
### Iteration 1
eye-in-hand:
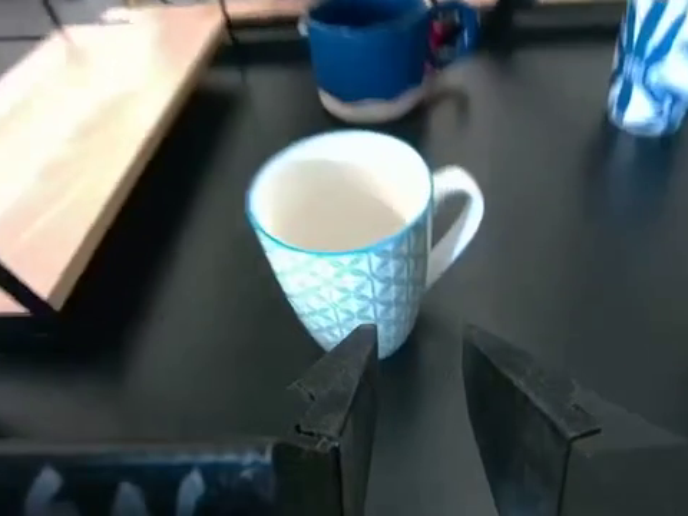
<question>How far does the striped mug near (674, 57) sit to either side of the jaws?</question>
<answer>right: 20.4 cm</answer>

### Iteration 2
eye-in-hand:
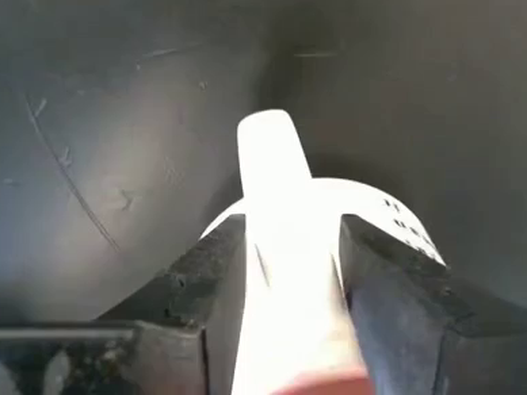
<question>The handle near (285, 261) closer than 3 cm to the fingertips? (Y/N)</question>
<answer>Y</answer>
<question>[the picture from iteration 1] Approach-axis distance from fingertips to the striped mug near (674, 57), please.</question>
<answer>around 26.9 cm</answer>
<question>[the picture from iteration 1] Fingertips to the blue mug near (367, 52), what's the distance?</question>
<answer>around 33.0 cm</answer>
